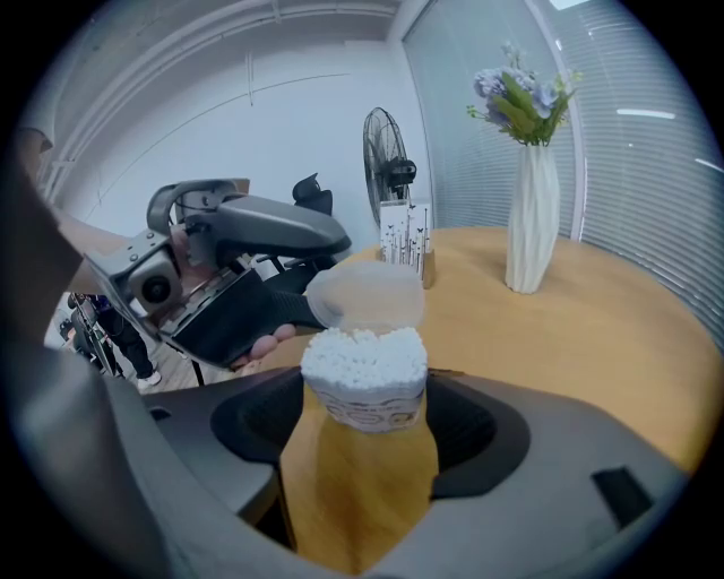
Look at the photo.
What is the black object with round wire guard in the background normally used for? Blowing air to cool people
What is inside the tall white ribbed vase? Purple-blue flowers with green leaves are in the vase.
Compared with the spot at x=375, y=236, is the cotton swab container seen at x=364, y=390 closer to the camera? Yep.
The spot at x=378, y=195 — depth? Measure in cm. 117.8
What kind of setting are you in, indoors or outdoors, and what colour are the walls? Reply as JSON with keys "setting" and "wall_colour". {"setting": "indoors", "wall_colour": "white"}
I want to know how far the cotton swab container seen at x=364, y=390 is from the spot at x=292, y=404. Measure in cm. 3.9
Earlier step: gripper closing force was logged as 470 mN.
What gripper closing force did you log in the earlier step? 470 mN
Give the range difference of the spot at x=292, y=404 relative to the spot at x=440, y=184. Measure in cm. -111.9
